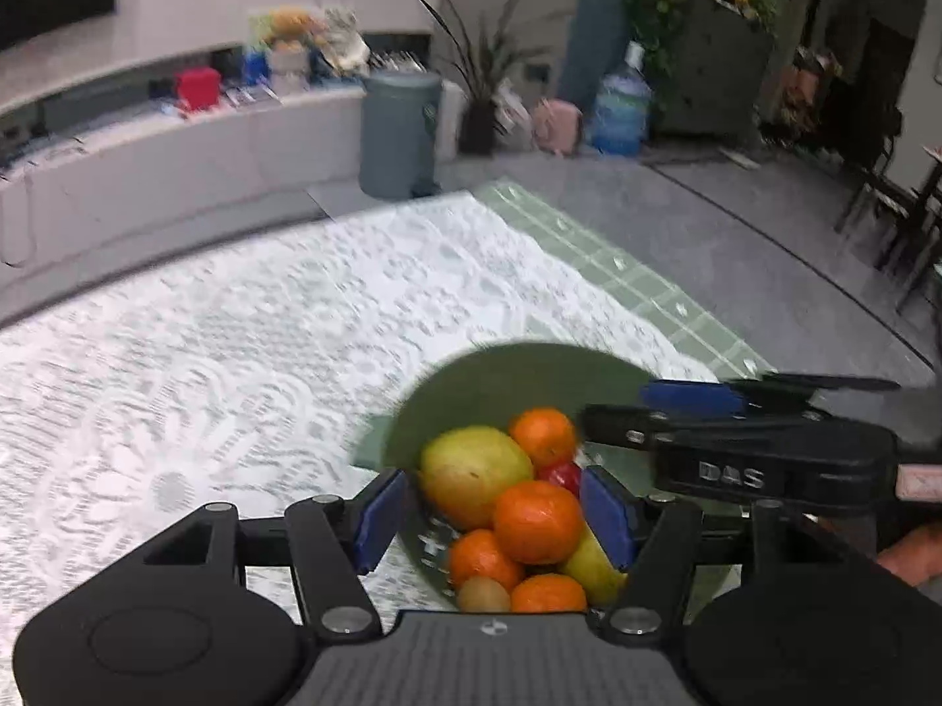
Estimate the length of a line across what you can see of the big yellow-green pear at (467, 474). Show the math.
True span: about 6.0 cm
Edges: (436, 509), (506, 433)
Apparent span = sqrt((506 - 436)^2 + (509 - 433)^2) = 103 px
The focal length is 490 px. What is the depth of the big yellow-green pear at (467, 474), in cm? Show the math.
Depth = focal length * true span / apparent span = 490 * 6.0 / 103 = 28.5 cm
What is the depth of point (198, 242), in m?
1.251
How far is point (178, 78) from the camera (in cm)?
113.0
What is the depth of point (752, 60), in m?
2.534
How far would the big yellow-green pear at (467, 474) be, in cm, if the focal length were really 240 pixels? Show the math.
Depth = focal length * true span / apparent span = 240 * 6.0 / 103 = 14.0 cm
